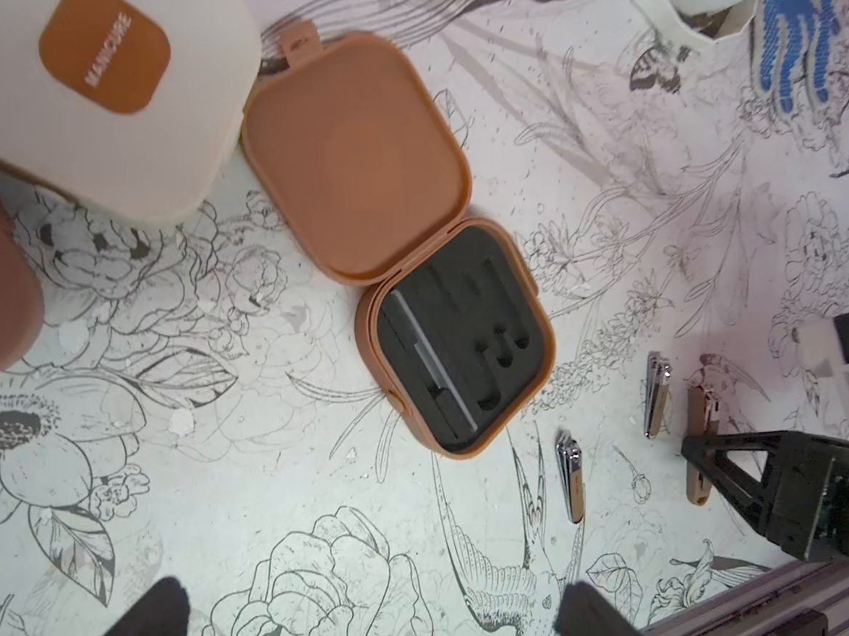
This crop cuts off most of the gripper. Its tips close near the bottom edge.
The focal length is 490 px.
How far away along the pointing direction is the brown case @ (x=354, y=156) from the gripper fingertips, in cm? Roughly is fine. About 21 cm.
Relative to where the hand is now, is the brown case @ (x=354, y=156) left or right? Left.
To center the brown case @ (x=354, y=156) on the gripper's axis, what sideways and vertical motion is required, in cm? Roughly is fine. 1 cm to the left / 5 cm up.
